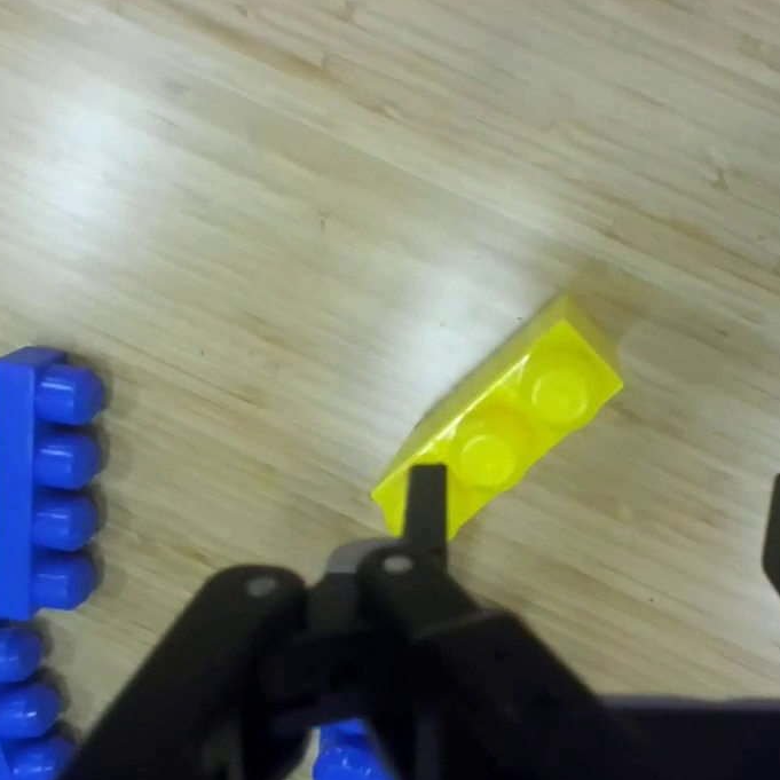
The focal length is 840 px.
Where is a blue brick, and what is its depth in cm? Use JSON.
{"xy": [47, 390], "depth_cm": 37.0}
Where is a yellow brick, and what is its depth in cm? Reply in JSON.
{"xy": [530, 395], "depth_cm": 27.5}
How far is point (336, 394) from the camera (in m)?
0.377
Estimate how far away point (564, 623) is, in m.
0.391
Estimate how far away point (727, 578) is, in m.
0.373
